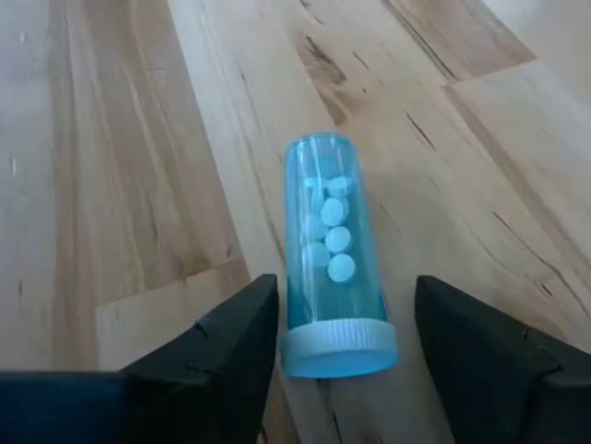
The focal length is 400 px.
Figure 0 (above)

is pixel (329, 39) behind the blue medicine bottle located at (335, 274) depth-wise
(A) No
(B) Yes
(B)
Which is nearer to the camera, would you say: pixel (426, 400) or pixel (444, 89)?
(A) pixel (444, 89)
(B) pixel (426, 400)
(B)
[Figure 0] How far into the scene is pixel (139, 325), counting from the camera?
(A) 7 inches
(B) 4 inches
(B)
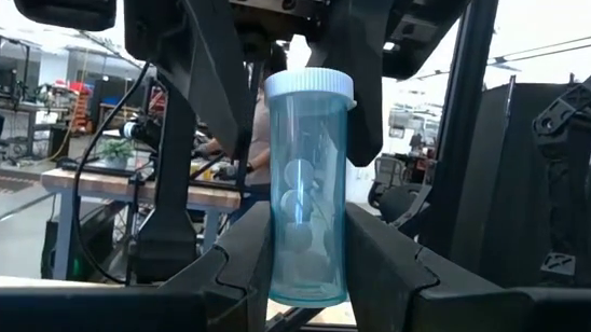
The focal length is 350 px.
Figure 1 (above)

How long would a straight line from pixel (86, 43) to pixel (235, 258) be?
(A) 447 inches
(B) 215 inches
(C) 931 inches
(B)
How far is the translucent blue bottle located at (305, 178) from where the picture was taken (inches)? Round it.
4 inches
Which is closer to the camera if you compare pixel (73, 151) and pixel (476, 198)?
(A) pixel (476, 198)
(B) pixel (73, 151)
(A)
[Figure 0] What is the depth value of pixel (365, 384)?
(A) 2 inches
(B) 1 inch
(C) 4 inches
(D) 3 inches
(C)
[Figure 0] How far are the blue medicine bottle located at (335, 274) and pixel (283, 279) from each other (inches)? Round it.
1 inch
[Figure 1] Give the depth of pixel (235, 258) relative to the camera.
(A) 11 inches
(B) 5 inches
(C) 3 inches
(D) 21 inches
(C)
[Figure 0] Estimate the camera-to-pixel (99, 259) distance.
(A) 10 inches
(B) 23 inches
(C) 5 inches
(C)
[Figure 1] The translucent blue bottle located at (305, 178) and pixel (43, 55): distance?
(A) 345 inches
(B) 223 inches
(B)
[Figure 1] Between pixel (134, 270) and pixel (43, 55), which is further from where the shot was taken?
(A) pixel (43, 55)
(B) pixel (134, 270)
(A)
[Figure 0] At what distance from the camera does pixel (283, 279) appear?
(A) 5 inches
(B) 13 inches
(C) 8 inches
(A)
